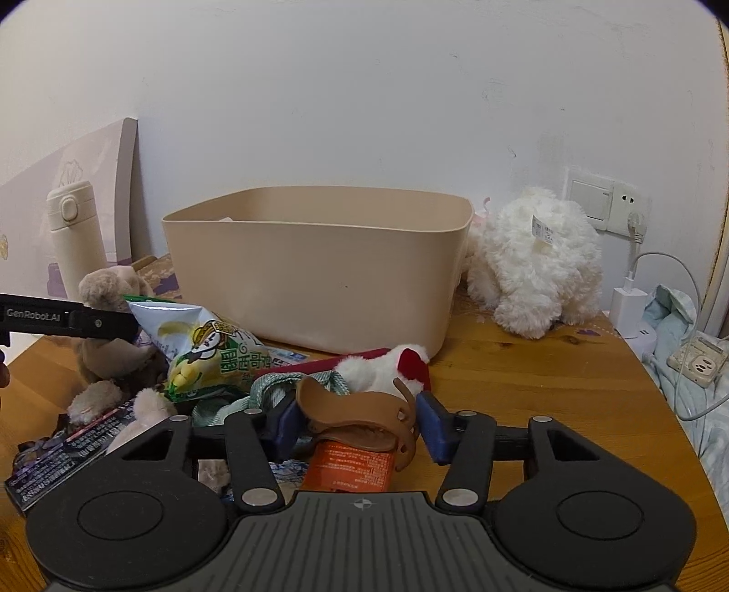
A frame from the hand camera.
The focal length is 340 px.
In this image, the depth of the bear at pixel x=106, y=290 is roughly 19 cm.
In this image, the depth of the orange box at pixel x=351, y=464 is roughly 12 cm.
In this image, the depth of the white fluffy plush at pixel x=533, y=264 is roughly 28 cm.
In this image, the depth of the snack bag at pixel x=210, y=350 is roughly 18 cm.
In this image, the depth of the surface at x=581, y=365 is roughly 27 cm.
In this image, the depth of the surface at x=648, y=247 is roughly 41 cm.
